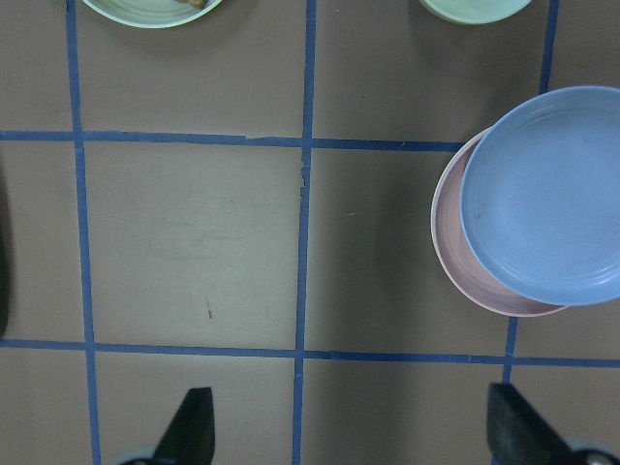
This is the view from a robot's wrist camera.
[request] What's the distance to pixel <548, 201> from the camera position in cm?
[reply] About 47.1 centimetres
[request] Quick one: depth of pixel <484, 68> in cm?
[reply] About 46.2 centimetres
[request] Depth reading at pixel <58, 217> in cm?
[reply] About 49.6 centimetres
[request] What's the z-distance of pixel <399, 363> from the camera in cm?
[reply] About 52.5 centimetres
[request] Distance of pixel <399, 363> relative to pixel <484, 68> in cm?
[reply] About 33.8 centimetres
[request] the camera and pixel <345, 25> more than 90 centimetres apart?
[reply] No
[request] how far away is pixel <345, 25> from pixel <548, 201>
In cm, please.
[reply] About 28.0 centimetres
